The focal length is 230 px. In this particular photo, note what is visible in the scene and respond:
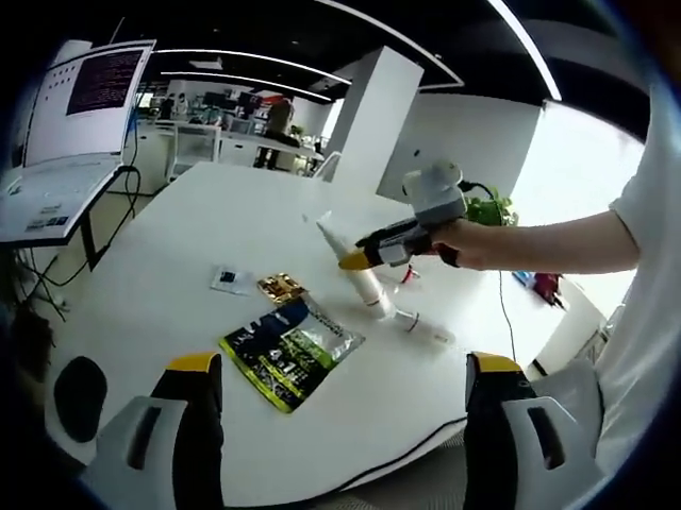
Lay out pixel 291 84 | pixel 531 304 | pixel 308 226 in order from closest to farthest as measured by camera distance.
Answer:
1. pixel 308 226
2. pixel 531 304
3. pixel 291 84

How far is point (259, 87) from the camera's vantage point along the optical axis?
460.1cm

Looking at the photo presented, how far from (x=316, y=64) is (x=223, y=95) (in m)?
2.238

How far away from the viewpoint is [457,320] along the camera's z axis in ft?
1.400

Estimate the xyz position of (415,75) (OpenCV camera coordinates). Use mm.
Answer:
(997, -2541, 2330)

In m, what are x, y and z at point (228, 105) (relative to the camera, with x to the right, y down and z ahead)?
(-2.689, -3.433, 3.819)

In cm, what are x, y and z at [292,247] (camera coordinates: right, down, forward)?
(-11.3, -1.7, 47.0)

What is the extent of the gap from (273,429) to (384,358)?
7.03 inches

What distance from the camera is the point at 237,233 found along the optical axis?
0.441m

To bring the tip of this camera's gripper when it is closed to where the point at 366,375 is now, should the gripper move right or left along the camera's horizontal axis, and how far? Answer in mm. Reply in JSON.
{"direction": "right", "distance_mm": 29}

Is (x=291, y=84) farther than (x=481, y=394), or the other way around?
(x=291, y=84)

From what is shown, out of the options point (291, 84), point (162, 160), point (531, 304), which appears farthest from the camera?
point (291, 84)

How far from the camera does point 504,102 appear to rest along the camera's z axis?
190.3 cm

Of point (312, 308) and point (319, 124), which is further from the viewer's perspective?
point (319, 124)

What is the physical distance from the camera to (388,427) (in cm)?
19.3

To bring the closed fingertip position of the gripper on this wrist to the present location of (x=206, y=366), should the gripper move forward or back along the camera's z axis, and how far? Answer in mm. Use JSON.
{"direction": "back", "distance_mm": 47}

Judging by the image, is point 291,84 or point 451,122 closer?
point 451,122

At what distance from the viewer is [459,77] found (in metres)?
2.203

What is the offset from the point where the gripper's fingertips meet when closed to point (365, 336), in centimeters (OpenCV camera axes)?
(3.2, 6.9, 19.1)

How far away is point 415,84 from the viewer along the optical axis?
7.922 feet

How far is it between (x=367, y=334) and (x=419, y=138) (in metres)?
3.740

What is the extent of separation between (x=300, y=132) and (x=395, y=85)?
3.467 metres

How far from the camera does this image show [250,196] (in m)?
0.657

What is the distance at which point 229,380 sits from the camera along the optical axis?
0.608 feet

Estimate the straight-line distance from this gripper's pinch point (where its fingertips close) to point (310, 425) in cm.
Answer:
13.4

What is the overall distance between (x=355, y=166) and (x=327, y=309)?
2.888 metres

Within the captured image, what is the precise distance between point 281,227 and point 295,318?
29.4 centimetres
